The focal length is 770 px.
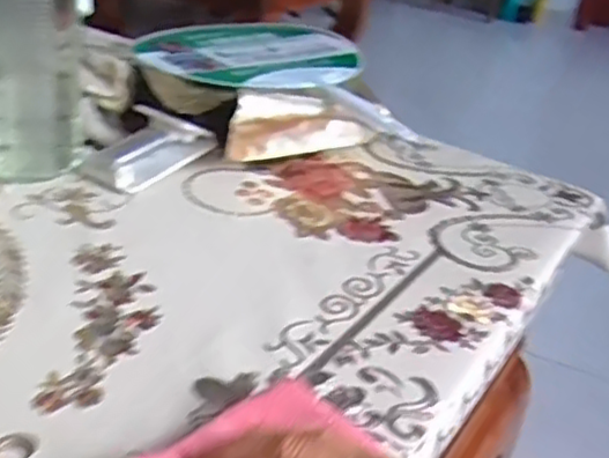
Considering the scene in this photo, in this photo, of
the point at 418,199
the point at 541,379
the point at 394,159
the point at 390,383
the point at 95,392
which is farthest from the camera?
the point at 541,379

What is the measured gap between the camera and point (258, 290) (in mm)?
514

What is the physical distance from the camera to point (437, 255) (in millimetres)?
587

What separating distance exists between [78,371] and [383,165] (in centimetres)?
39.4

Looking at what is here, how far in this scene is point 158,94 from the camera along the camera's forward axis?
64.8 cm

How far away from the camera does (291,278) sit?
52.6 centimetres

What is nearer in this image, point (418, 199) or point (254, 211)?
point (254, 211)

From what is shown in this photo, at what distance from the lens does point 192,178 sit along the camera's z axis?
636 millimetres

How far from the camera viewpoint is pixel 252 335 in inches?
18.51

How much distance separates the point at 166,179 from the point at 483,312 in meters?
0.271

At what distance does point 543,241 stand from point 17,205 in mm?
414

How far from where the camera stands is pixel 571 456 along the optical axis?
1.240m

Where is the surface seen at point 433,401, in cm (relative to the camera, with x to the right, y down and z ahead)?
(7.3, 9.8, 44.0)

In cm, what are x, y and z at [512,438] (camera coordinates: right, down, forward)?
(21.7, 21.9, 81.6)

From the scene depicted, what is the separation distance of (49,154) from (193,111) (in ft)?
0.399

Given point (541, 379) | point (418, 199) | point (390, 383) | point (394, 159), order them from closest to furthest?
1. point (390, 383)
2. point (418, 199)
3. point (394, 159)
4. point (541, 379)

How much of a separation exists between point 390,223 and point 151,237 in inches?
7.73

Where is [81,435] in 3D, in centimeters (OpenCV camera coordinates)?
(-11.0, 10.2, 37.8)

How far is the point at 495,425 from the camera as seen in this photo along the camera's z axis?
2.578 ft

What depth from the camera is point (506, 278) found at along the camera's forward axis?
0.574 meters

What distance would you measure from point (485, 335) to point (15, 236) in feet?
1.057

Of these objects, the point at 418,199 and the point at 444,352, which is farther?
the point at 418,199

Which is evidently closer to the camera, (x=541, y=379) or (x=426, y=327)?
(x=426, y=327)
